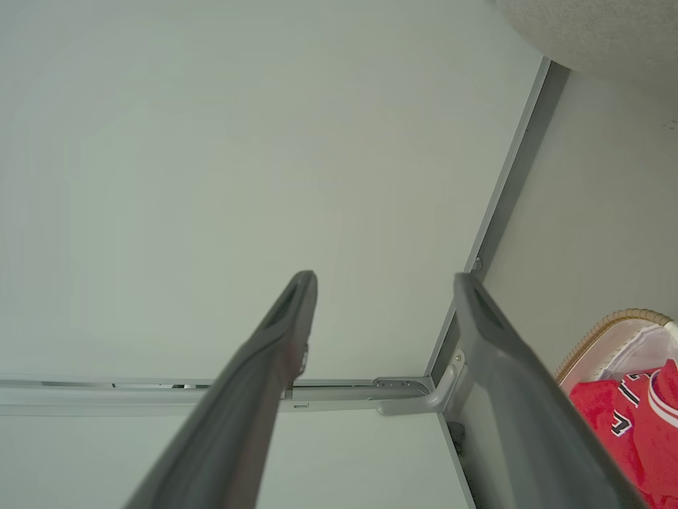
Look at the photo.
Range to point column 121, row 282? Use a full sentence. Relative to the camera, point column 121, row 282 sits at a depth of 76.5cm.
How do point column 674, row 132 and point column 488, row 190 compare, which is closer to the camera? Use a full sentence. The nearer to the camera, of point column 674, row 132 and point column 488, row 190, is point column 674, row 132.
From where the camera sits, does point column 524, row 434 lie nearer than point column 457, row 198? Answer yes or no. yes
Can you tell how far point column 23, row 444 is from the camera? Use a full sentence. The distance from the camera to point column 23, row 444 is 71.8cm.
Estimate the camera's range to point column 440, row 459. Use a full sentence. Point column 440, row 459 sits 79.0cm from the camera.
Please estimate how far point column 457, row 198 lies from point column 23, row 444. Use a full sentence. The estimated distance from point column 23, row 444 to point column 457, row 198 is 101.2cm.
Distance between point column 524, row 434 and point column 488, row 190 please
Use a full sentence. Measured point to point, point column 524, row 434 and point column 488, row 190 are 73.3cm apart.
